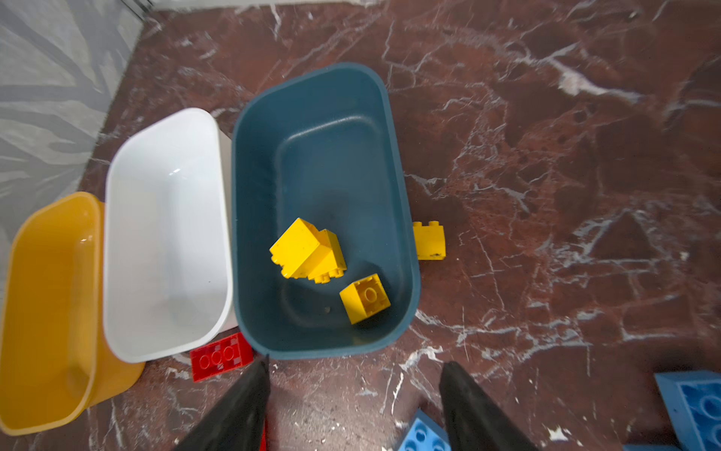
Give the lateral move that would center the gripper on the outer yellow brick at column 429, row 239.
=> right by 2.8 in
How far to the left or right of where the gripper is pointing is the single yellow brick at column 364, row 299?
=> right by 0.6 in
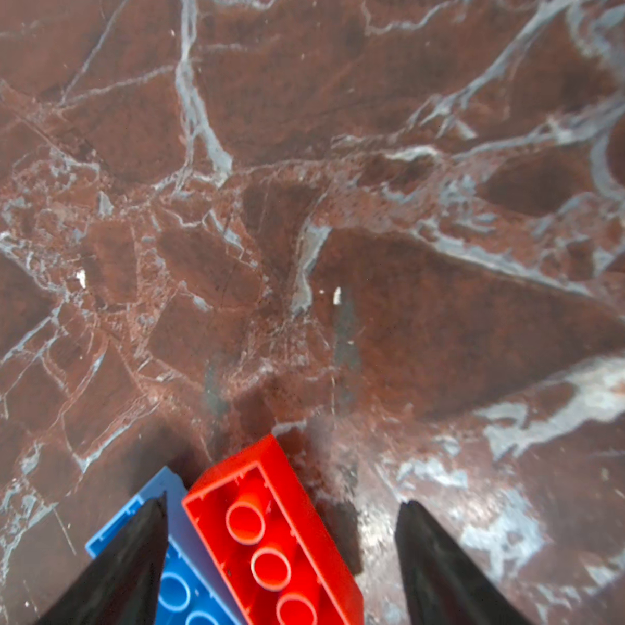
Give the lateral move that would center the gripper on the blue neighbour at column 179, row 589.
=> left by 1.3 in
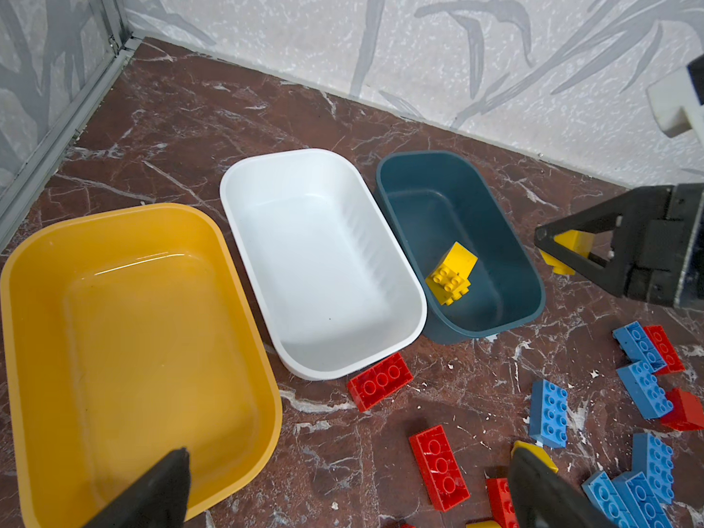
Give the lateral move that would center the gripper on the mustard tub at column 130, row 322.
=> left by 8.2 in
